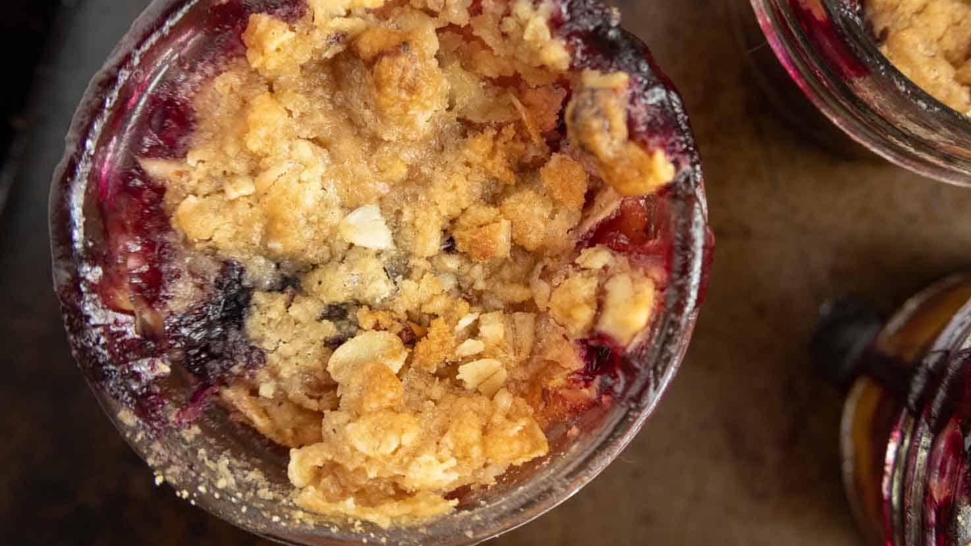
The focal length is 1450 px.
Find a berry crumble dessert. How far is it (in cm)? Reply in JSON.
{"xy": [392, 220], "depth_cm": 17.8}
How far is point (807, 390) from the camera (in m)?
0.22
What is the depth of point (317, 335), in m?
0.18
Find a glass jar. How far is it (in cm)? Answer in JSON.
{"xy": [164, 387], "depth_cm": 17.6}
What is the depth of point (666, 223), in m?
0.17
